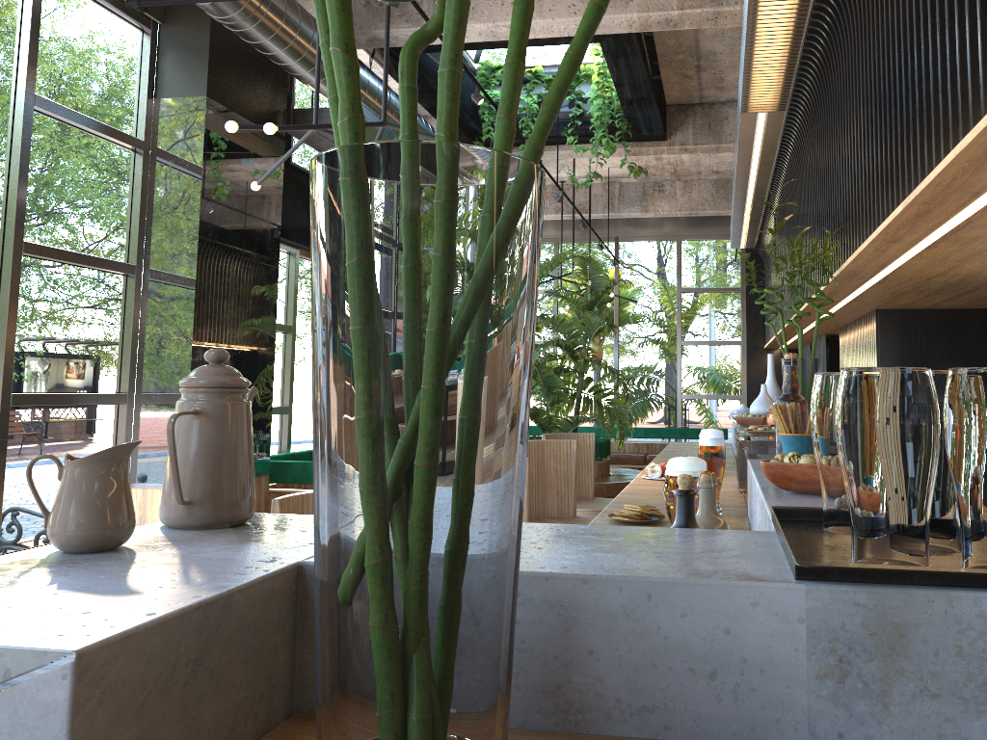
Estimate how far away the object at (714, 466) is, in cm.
234.1
